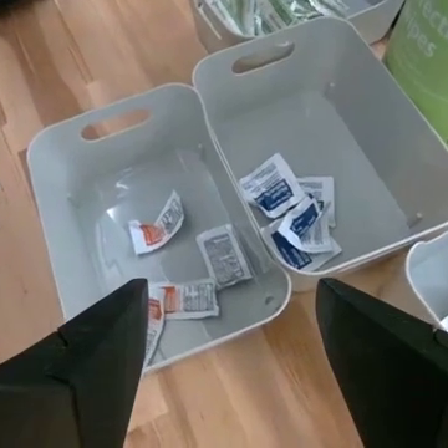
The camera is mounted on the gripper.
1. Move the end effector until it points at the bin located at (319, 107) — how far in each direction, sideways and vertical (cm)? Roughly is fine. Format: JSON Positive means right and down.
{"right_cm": 10, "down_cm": -2}
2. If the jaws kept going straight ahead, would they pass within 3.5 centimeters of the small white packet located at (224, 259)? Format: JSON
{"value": false}
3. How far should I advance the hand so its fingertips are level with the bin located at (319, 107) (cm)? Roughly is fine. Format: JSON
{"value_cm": 30}
